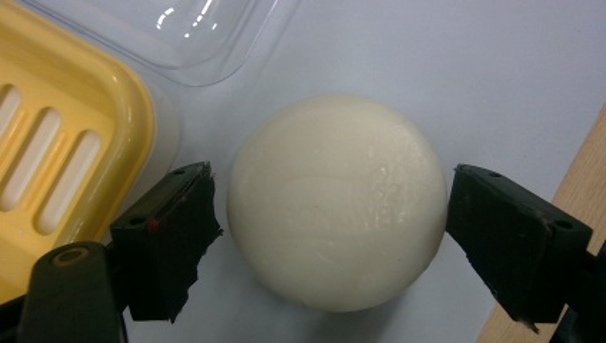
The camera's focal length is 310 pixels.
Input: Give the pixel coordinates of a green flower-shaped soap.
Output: not visible
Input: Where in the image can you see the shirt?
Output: no shirt in this image
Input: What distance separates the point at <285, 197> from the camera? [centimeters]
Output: 8.6
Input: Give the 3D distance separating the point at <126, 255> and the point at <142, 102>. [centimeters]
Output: 4.8
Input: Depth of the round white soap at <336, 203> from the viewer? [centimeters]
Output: 8.5
